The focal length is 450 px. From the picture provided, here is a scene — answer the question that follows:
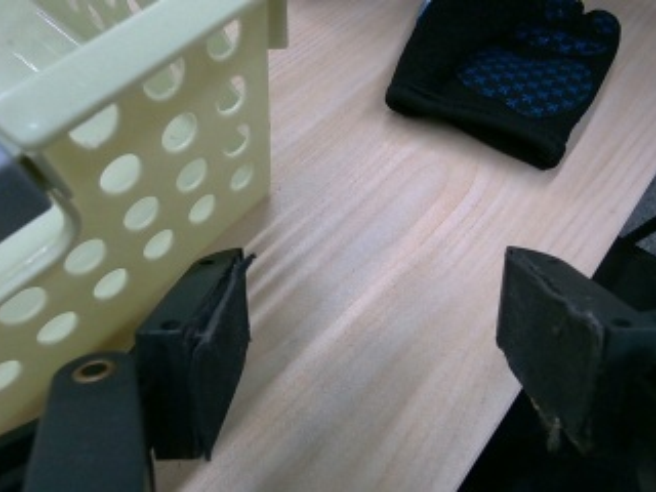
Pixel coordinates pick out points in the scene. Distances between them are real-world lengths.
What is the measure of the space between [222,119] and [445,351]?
0.288 feet

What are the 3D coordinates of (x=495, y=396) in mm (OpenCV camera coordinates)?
(47, 42, 123)

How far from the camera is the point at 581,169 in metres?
0.165

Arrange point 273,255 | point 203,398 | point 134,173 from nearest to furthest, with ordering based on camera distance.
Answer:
point 203,398 < point 134,173 < point 273,255

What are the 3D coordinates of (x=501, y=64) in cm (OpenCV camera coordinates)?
(7.0, -7.3, 17.7)

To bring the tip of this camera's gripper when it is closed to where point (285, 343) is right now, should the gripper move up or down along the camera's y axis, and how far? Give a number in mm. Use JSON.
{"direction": "down", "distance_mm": 20}

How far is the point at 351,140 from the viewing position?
16.7 cm

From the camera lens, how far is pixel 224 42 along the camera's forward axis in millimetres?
89

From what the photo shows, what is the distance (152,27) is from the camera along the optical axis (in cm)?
6.7

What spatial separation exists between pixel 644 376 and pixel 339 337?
3.13 inches

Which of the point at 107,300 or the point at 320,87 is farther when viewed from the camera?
the point at 320,87

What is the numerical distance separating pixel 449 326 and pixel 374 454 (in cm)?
4.3

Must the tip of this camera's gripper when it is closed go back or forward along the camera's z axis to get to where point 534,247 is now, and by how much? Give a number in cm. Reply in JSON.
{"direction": "forward", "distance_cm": 3.4}

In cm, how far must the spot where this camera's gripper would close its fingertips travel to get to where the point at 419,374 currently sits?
3.4

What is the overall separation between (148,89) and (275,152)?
81 mm

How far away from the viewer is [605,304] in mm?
70

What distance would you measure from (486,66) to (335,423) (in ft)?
0.476

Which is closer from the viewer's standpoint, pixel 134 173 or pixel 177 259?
pixel 134 173

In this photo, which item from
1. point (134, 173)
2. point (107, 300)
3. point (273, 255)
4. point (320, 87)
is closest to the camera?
point (134, 173)

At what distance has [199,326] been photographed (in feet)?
0.231

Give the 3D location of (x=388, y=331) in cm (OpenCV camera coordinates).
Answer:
(1.8, 2.5, 13.1)

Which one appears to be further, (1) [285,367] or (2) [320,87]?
(2) [320,87]

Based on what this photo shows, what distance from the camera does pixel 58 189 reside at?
6.4 cm

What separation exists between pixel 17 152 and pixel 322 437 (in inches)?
3.71

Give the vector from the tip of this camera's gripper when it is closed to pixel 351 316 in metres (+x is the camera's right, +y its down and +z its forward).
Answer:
(-0.006, 0.014, 0.020)

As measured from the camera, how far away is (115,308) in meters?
0.119

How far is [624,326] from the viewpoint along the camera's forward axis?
2.49 inches
